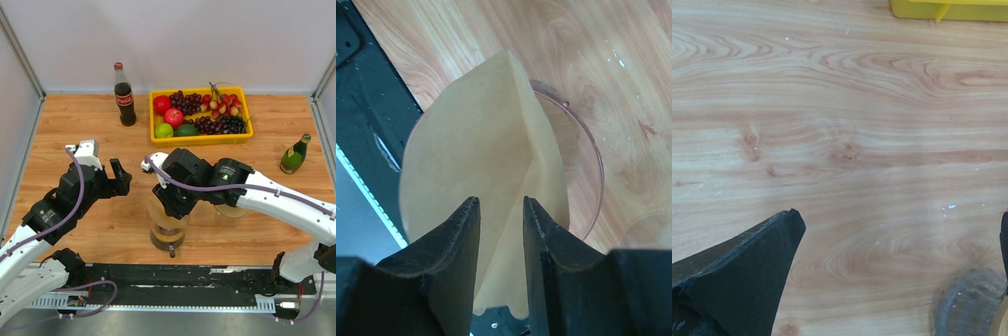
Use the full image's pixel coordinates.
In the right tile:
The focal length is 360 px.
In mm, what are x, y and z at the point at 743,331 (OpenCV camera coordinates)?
(-26, 45, 103)

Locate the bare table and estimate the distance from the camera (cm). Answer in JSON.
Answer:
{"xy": [791, 98], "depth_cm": 36.6}

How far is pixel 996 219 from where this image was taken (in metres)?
0.37

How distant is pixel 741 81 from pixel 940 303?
0.29m

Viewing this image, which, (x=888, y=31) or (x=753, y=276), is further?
(x=888, y=31)

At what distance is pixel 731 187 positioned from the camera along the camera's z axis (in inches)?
13.34

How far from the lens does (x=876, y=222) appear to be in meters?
0.35

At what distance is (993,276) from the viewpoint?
1.152ft

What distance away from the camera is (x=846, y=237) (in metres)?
0.34

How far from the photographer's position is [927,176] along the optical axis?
37.1cm

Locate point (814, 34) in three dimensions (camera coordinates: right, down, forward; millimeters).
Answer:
(-25, -139, 385)

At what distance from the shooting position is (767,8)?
383 millimetres

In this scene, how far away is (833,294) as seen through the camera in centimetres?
33.1

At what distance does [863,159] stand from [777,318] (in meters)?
0.17

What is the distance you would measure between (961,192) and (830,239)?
149 millimetres

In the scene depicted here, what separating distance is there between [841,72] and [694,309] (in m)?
0.33

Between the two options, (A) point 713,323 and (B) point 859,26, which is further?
(B) point 859,26

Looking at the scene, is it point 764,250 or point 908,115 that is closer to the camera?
point 764,250
